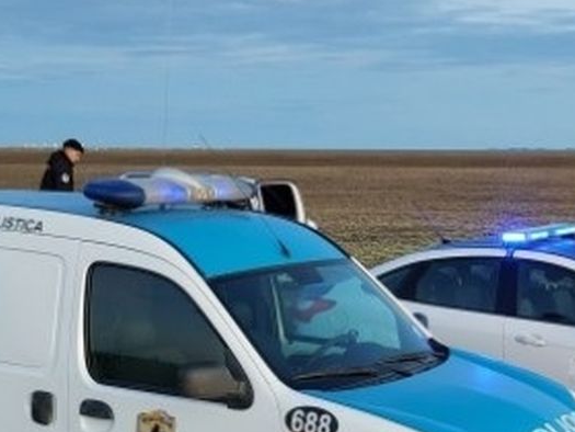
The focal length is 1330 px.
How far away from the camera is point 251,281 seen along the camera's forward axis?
19.5 feet

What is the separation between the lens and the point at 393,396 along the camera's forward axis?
212 inches

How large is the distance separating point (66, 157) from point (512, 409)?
10.1 meters

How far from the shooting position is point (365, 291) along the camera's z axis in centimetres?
645

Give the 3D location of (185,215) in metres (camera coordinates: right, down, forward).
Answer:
(-0.46, 0.00, 6.28)

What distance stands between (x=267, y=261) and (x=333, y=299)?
0.37m

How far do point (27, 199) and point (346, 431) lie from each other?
2.15 metres

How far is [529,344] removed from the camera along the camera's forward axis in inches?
348

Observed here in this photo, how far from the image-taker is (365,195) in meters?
52.2

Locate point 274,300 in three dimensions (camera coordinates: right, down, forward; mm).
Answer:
(-57, 378, 5983)

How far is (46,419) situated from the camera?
6.04 m

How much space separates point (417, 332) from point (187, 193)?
4.21ft

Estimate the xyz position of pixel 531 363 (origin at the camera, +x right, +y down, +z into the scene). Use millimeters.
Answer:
(1637, 990, 8828)

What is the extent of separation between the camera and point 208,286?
18.9ft

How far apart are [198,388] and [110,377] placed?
61 centimetres

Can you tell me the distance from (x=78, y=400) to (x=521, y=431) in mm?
1949

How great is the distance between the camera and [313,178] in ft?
251

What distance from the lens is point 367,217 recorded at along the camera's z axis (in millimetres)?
36612
